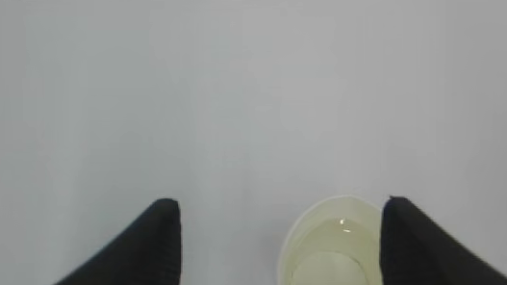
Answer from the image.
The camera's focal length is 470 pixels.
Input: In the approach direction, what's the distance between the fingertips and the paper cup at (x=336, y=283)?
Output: 6.2 in
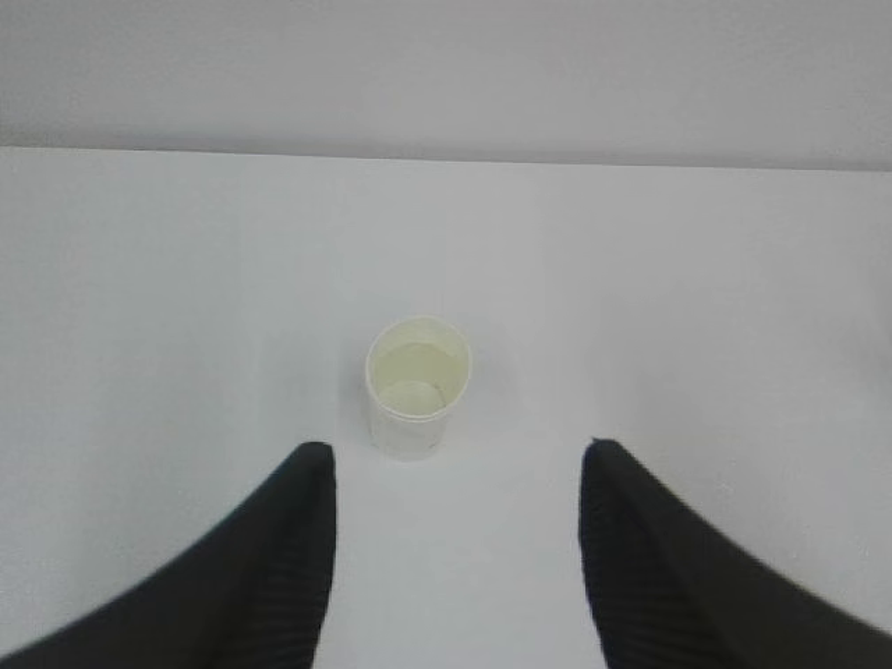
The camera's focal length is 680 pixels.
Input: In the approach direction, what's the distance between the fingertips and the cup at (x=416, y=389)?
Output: 13.4 in
